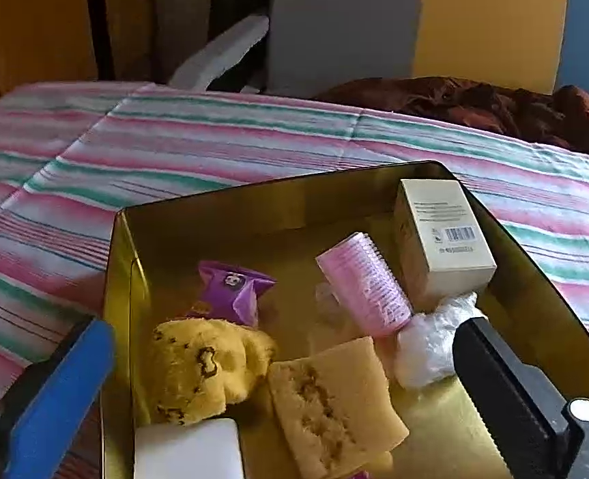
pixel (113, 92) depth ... 587 millimetres
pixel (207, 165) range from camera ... 438 millimetres
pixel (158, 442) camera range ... 199 millimetres
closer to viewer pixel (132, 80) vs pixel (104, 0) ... pixel (104, 0)
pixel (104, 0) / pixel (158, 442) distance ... 1148 millimetres
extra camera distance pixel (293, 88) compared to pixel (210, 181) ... 635 millimetres
